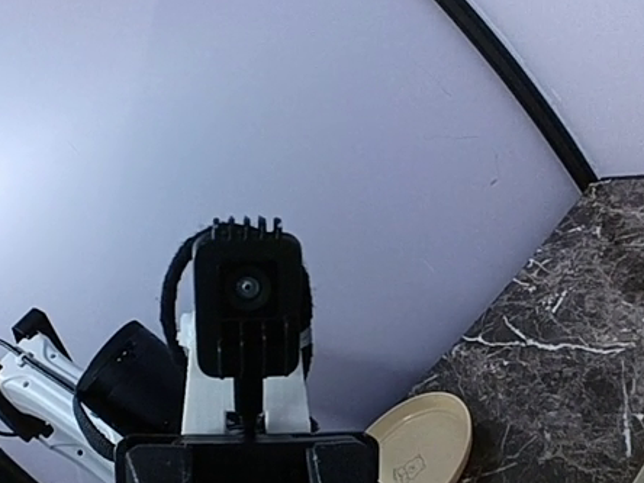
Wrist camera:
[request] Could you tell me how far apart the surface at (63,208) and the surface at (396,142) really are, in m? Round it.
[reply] 0.49 metres.
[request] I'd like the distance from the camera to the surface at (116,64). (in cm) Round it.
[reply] 63 centimetres.
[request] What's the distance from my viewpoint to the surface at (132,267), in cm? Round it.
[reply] 65 centimetres.
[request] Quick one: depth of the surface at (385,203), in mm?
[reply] 725 millimetres.
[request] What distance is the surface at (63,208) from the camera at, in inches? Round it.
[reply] 24 inches.
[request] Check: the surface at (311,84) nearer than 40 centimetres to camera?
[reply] No.
